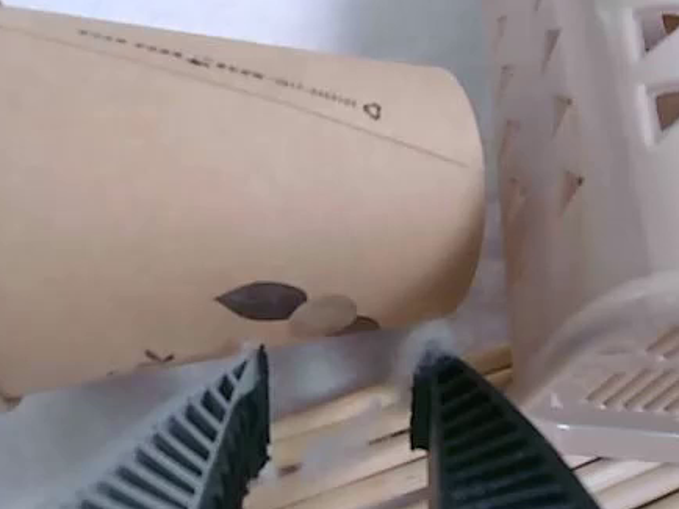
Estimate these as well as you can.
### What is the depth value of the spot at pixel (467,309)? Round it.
17 cm

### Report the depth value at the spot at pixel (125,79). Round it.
10 cm

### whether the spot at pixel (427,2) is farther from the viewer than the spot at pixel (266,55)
yes

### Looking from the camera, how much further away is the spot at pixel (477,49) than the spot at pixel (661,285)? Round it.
11 cm

